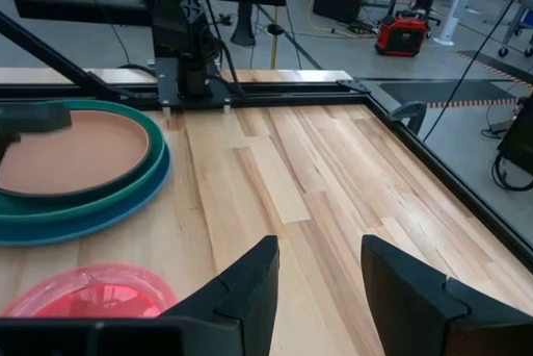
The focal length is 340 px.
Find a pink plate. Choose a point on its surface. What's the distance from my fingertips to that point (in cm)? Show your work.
Where the fingertips would meet: at (326, 247), depth ~ 10.9 cm
Pink plate: at (104, 290), depth ~ 32.9 cm
Forward = object depth - fingertip depth = 32.9 - 10.9 = 22.0 cm
Right of the fingertips ~ -19.6 cm
Down from the fingertips ~ 8.1 cm
Total distance = sqrt(forward**2 + right**2 + down**2) = sqrt(22.0**2 + (-19.6)**2 + 8.1**2) = 30.6 cm
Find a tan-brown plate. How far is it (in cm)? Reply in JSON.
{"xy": [68, 161], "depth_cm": 42.1}
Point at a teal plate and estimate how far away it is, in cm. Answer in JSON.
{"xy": [11, 208], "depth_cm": 35.1}
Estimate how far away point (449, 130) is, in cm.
250.4
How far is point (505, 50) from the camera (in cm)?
404.5
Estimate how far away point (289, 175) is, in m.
0.513
